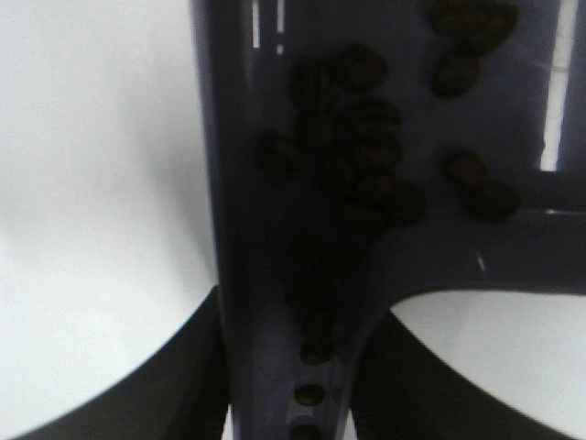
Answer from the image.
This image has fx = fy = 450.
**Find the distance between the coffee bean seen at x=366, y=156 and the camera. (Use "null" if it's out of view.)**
approximately 10.4 centimeters

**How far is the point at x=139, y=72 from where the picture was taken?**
approximately 9.4 centimeters

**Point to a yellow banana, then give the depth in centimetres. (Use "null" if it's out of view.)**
null

